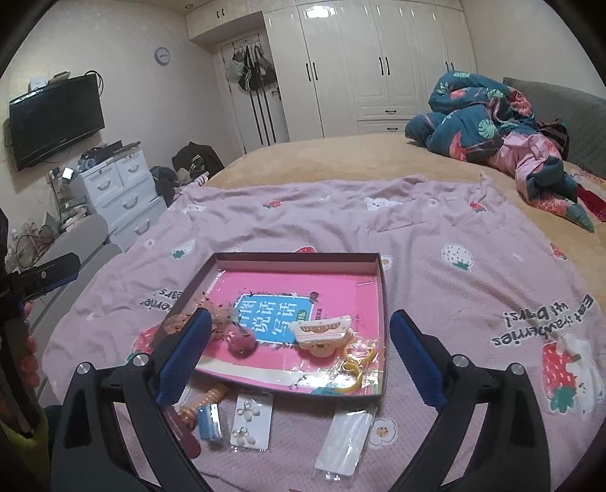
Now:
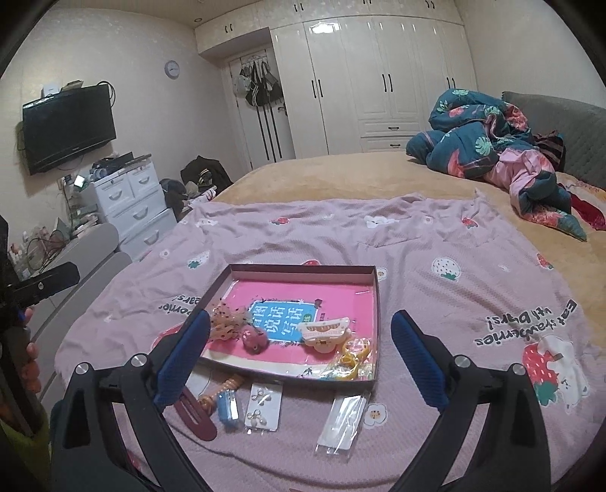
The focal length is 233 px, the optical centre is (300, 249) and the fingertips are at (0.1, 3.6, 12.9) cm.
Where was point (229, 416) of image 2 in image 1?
[211, 433]
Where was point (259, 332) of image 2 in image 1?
[245, 333]
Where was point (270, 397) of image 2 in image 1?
[259, 412]
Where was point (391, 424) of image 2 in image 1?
[401, 442]
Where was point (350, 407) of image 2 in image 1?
[353, 424]
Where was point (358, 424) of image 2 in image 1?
[363, 445]
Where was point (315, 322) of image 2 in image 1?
[311, 320]
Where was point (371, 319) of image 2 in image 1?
[376, 316]
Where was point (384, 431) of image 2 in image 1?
[392, 451]
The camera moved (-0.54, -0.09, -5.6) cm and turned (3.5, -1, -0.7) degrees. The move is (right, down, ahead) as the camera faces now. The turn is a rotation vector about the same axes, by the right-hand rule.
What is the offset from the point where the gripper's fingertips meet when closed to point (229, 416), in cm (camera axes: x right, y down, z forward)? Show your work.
Match in image 1: (211, 433)
Lens distortion: too large to triangulate
Estimated depth ≈ 20.8 cm
Right of the camera ≈ -8.2 cm
Down from the camera ≈ 19.3 cm
Offset = (right, down, depth) − fingertips = (-8.2, 19.3, 20.8) − (0.1, 3.6, 12.9) = (-8.3, 15.7, 7.9) cm
Between the fingers? no
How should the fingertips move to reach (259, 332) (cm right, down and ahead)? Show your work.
Match in image 1: (245, 333)
Lens distortion: too large to triangulate
Estimated depth ≈ 32.6 cm
Right of the camera ≈ -6.1 cm
Down from the camera ≈ 12.3 cm
Offset = (right, down, depth) − fingertips = (-6.1, 12.3, 32.6) − (0.1, 3.6, 12.9) = (-6.2, 8.7, 19.7) cm
Between the fingers? no
